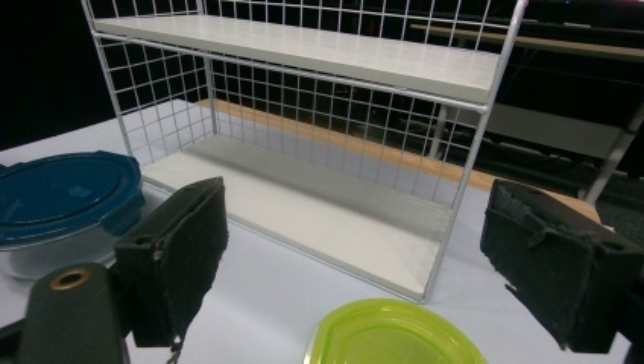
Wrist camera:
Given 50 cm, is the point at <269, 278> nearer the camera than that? Yes.
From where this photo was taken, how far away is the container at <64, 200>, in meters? 0.305 m.
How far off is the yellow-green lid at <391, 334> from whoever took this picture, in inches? 8.5 in.
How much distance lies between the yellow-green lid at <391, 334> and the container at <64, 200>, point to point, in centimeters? 31.0 cm.
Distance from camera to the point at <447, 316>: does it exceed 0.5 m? No.
